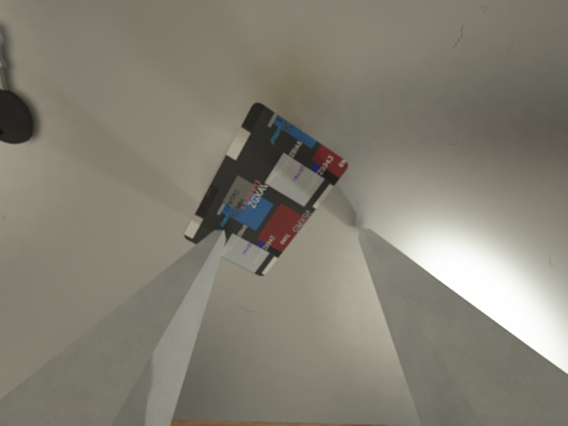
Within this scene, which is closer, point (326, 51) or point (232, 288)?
point (326, 51)

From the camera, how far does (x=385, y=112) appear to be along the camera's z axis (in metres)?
0.11

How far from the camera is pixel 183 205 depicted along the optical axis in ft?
0.44

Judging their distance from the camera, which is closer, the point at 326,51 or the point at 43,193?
the point at 326,51

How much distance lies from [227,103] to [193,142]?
0.03 meters

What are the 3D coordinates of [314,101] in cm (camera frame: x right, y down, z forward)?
(1.4, -5.0, 10.9)

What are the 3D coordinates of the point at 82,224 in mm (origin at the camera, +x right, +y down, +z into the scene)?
(-115, 6, 140)

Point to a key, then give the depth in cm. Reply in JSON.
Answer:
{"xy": [12, 112], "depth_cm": 11.1}

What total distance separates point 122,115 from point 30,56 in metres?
0.04

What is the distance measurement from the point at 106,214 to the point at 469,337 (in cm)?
16.8

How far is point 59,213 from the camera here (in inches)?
5.42

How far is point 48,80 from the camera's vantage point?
0.11 meters

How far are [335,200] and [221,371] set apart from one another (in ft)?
0.56

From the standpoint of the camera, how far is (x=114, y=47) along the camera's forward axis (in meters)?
0.10

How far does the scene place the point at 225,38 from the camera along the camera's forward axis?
100 millimetres

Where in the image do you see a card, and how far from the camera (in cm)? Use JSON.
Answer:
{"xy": [265, 190], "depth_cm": 12.8}

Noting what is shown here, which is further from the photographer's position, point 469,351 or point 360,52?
point 360,52

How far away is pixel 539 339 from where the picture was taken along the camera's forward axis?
175mm

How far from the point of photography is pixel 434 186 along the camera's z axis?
4.95 inches
